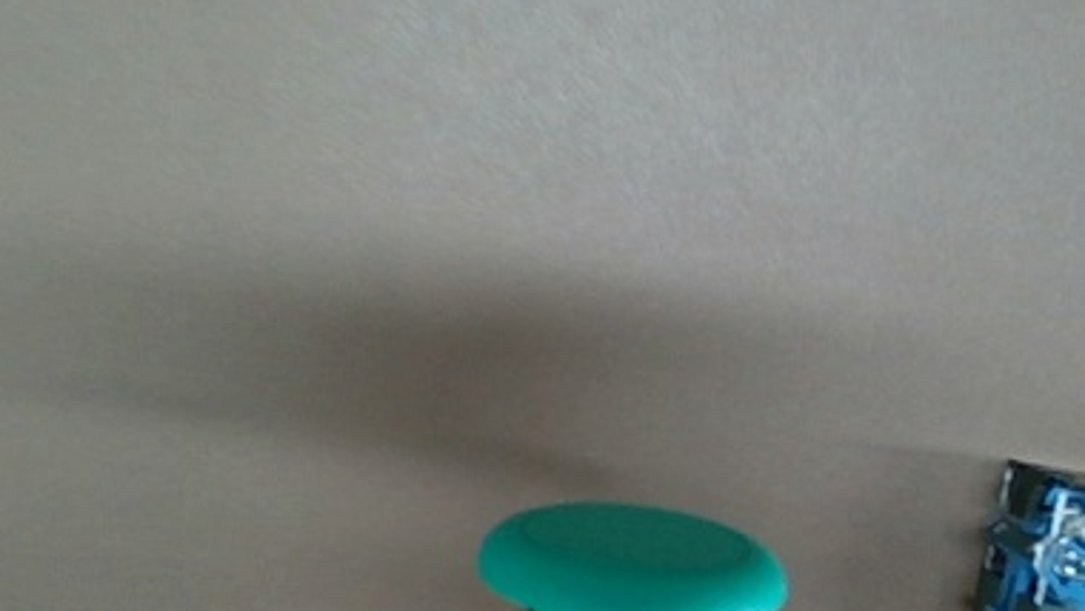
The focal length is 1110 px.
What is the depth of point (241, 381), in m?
0.219
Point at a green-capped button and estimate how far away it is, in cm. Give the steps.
Pixel: (629, 586)
Opposite edges: (492, 586), (786, 586)
Span in the image = 786 - 492 = 294 px
True span ≈ 3.8 cm
Distance from the camera = focal length × true span / span in the image = 1110 × 3.8 / 294 = 14.3 cm
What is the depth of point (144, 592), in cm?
22.7
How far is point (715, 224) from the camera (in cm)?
22.0
